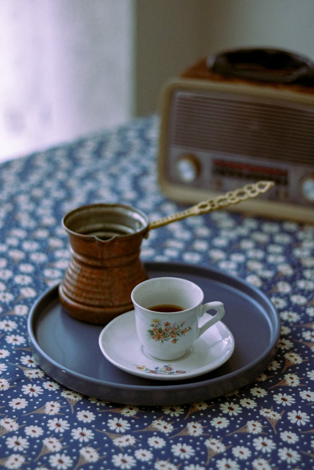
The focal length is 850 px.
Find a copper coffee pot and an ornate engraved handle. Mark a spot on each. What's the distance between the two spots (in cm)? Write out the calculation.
Copper coffee pot: pixel (117, 252), depth ≈ 77.7 cm
Ornate engraved handle: pixel (217, 202), depth ≈ 81.7 cm
Gap in the image plane ≈ 10.5 cm
Depth gap = 81.7 - 77.7 = 4.0 cm
Total distance = √(gap in the image plane² + depth gap²) = √(10.5² + 4.0²) = 11.2 cm
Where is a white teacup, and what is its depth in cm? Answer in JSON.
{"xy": [170, 323], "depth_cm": 71.1}
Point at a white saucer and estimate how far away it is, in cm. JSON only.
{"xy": [158, 369], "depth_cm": 72.0}
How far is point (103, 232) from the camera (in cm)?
83.4
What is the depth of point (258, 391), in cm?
73.3
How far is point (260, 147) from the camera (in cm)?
106.8
